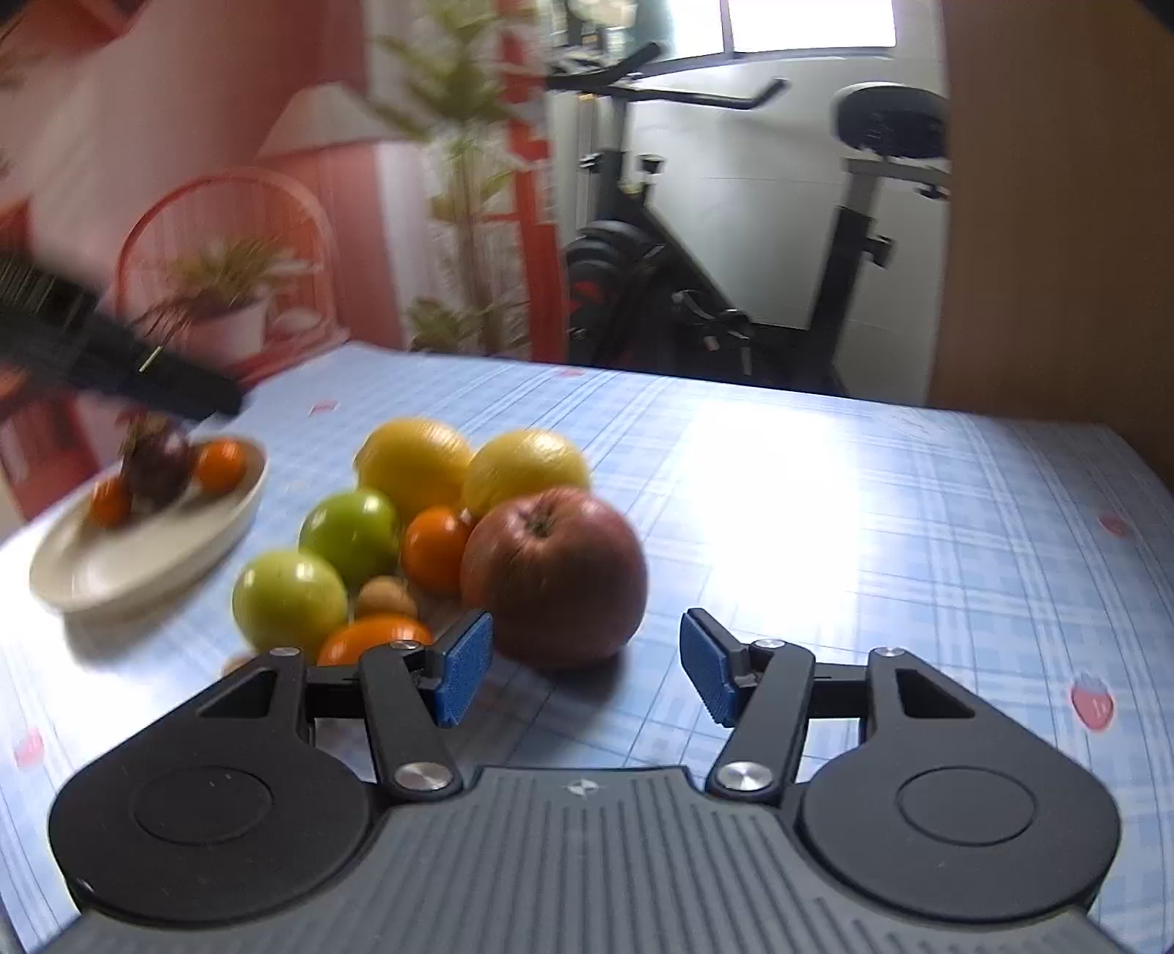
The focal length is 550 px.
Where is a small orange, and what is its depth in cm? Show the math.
Position in the image: (430, 551)
Opposite edges: (425, 590), (442, 506)
Apparent span = √((442 − 425)² + (590 − 506)²) = 86 px
Actual span ≈ 3.7 cm
Distance from the camera = focal length × actual span ÷ apparent span = 550 × 3.7 ÷ 86 = 23.7 cm
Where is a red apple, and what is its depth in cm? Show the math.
Position in the image: (556, 568)
Opposite edges: (467, 604), (643, 557)
Apparent span = √((643 − 467)² + (604 − 557)²) = 182 px
Actual span ≈ 6.2 cm
Distance from the camera = focal length × actual span ÷ apparent span = 550 × 6.2 ÷ 182 = 18.7 cm
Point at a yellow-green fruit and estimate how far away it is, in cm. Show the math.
Position in the image: (519, 461)
Opposite edges: (465, 482), (580, 453)
Apparent span = √((580 − 465)² + (482 − 453)²) = 119 px
Actual span ≈ 5.3 cm
Distance from the camera = focal length × actual span ÷ apparent span = 550 × 5.3 ÷ 119 = 24.5 cm
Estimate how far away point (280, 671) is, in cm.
7.8
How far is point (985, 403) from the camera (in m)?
0.439
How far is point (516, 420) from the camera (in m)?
0.396
